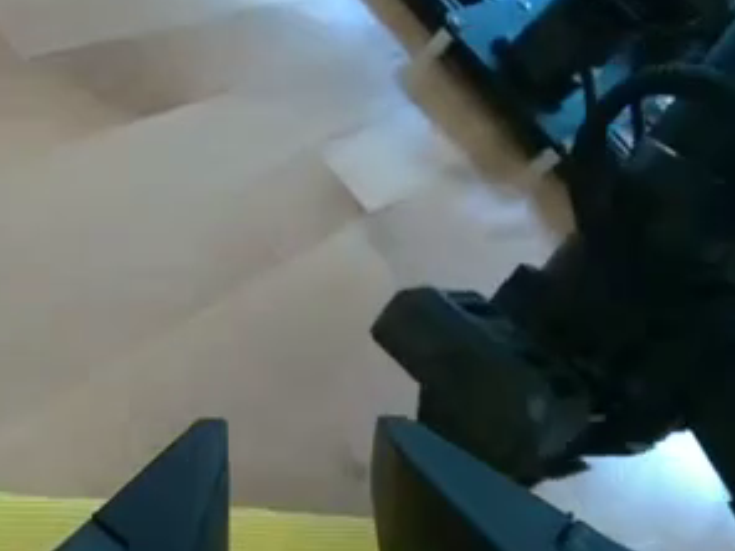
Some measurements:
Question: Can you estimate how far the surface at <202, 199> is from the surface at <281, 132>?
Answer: 7.9 cm

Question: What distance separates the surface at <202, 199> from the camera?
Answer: 36.5 cm

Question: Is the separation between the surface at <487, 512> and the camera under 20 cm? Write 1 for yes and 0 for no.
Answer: 1

